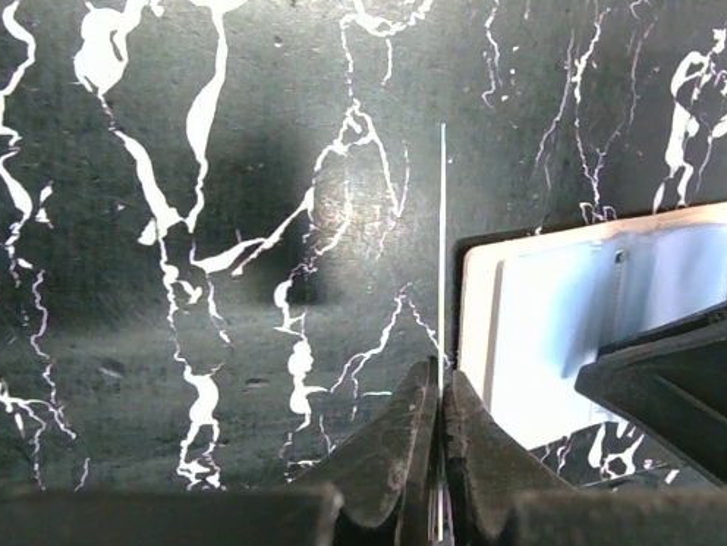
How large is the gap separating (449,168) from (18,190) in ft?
0.421

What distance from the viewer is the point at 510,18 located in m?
0.212

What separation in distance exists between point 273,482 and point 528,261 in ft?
0.419

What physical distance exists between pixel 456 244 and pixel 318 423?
0.275 ft

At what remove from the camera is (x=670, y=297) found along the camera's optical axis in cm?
28.3

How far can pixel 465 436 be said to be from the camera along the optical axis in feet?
0.310

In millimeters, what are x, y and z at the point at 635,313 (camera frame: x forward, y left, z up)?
(278, -125, -18)

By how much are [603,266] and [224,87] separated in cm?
16.7

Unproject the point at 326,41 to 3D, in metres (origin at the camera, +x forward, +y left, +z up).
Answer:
(0.193, 0.010, 0.068)

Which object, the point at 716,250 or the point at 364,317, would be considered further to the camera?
the point at 716,250

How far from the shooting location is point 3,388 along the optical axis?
192 millimetres

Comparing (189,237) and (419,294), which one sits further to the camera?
(419,294)

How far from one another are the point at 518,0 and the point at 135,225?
141 millimetres

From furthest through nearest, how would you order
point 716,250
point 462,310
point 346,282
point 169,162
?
point 716,250, point 462,310, point 346,282, point 169,162

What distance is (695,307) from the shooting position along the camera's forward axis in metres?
0.292

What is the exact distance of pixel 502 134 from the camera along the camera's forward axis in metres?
0.226

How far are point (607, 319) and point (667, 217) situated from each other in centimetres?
5.3

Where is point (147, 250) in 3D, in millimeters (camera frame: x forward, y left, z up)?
(194, 62, 6)

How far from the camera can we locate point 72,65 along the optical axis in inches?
6.77

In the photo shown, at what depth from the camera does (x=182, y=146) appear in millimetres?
188

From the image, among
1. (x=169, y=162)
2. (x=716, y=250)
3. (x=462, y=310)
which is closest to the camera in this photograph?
(x=169, y=162)

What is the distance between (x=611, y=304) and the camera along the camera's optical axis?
0.885 feet

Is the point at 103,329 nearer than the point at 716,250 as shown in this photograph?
Yes
